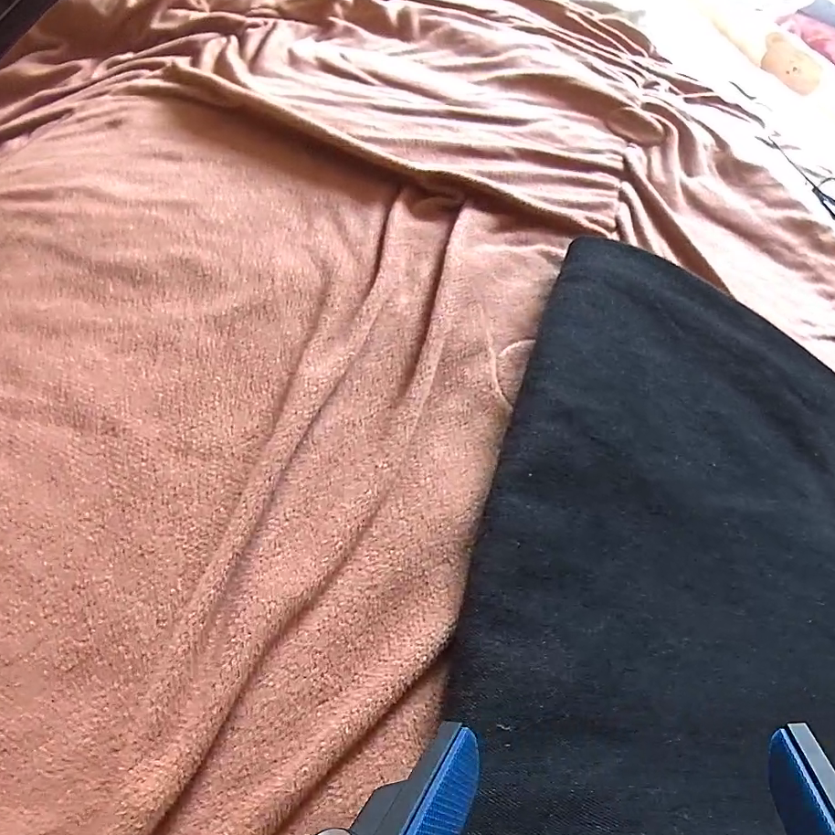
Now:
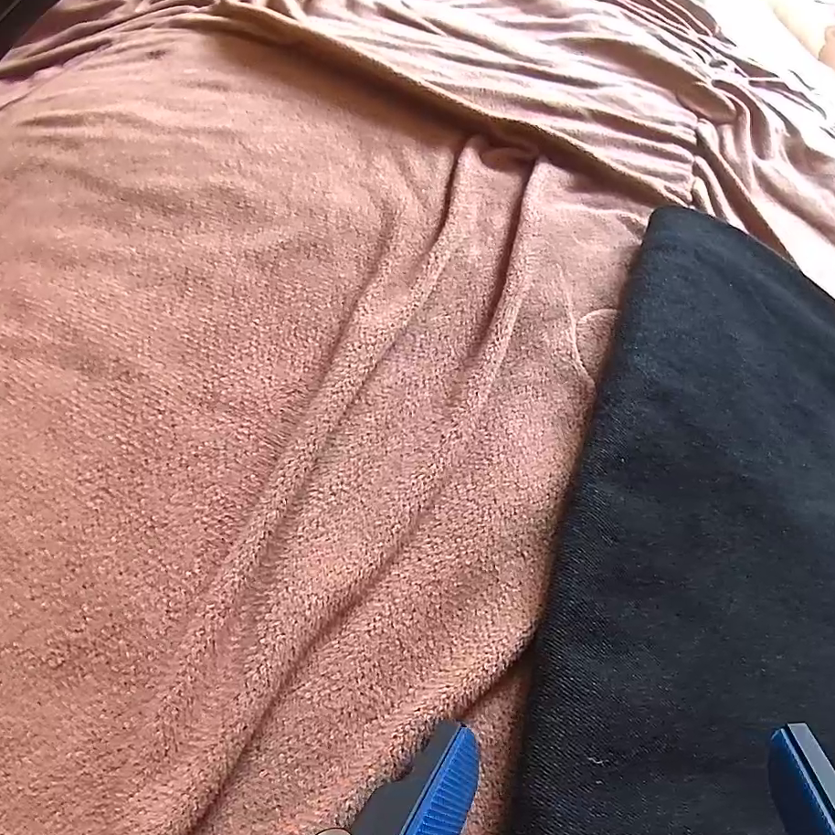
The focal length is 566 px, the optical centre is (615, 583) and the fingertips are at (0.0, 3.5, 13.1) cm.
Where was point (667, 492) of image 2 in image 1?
[572, 498]
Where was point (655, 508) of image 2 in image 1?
[560, 512]
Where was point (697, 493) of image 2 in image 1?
[602, 496]
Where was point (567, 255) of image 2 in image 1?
[487, 294]
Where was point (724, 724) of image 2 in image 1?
[627, 696]
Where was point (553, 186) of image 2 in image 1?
[476, 230]
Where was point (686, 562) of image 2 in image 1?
[591, 557]
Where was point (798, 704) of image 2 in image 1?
[705, 680]
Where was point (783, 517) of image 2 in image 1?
[688, 512]
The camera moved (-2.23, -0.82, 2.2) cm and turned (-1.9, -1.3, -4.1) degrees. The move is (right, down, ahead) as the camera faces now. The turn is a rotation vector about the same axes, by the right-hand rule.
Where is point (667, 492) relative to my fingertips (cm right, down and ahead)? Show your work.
In image 1: (572, 498)
Lens distortion: small
Without the rotation = (572, 498) rotated by (1.9, 1.3, 4.1) degrees = (592, 476)
Shift in x = 592 - 667 = -75 px
Pixels from centre = 592 - 615 = -23 px
Depth = (focal length * move right - pixels from centre * move ahead) / shift = (566 * (-2.23) - (-23) * 2.2) / (-75) = (-1262.18 - (-50.6)) / (-75) = -1211.58 / (-75) = 16.2 cm
Right of the camera = (x - centre x) * depth / focal length = (667 - 615) * 16.2 / 566 = 1.5 cm
Down from the camera = (y - centre y) * depth / focal length = (492 - 583) * 16.2 / 566 = -2.6 cm
Offset = (right, down, depth) - fingertips = (1.5, -2.6, 16.2) - (0.0, 3.5, 13.1) = (1.5, -6.1, 3.1) cm
Between the fingers? no
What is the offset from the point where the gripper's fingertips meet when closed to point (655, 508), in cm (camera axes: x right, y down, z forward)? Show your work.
In image 1: (560, 512)
Lens distortion: small
Without the rotation = (560, 512) rotated by (1.9, 1.3, 4.1) degrees = (579, 490)
Shift in x = 579 - 655 = -76 px
Pixels from centre = 579 - 615 = -36 px
Depth = (focal length * move right - pixels from centre * move ahead) / shift = (566 * (-2.23) - (-36) * 2.2) / (-76) = (-1262.18 - (-79.2)) / (-76) = -1182.98 / (-76) = 15.6 cm
Right of the camera = (x - centre x) * depth / focal length = (655 - 615) * 15.6 / 566 = 1.1 cm
Down from the camera = (y - centre y) * depth / focal length = (508 - 583) * 15.6 / 566 = -2.1 cm
Offset = (right, down, depth) - fingertips = (1.1, -2.1, 15.6) - (0.0, 3.5, 13.1) = (1.1, -5.6, 2.5) cm
Between the fingers? no
